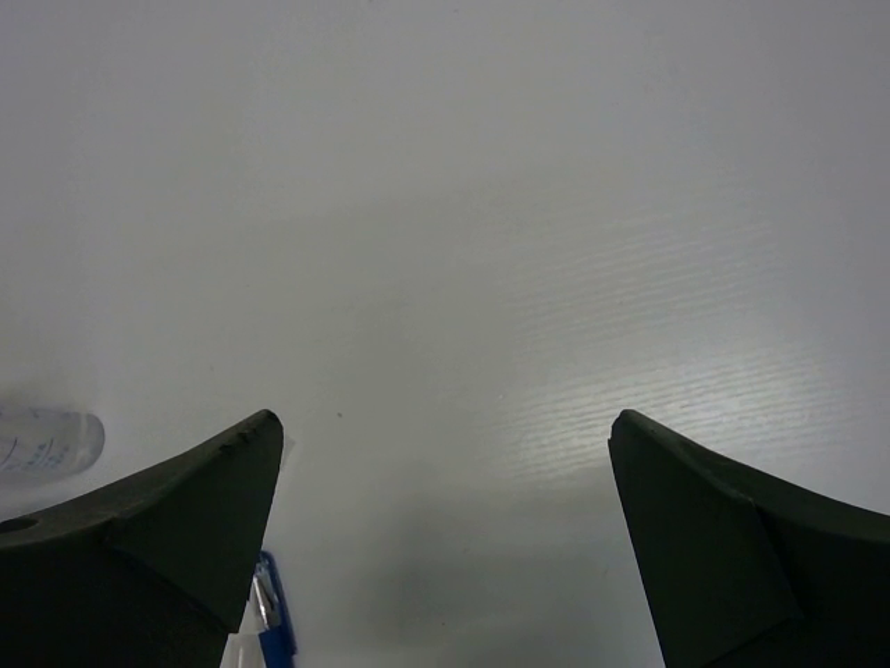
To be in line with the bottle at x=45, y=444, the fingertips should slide twenty centimetres left.
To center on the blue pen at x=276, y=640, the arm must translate left.
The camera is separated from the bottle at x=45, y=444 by twenty-six centimetres.
